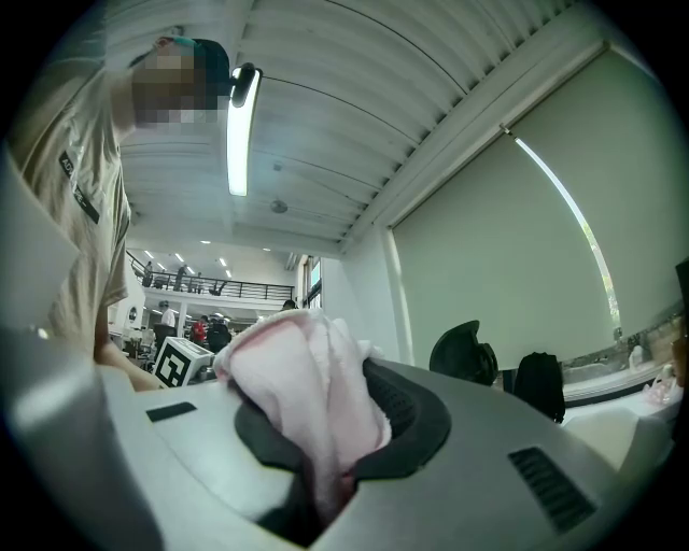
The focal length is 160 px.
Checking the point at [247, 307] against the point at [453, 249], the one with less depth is the point at [453, 249].
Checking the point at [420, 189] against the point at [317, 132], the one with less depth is the point at [317, 132].
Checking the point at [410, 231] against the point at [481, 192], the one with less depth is the point at [481, 192].
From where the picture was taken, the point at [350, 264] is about 2.88m away.
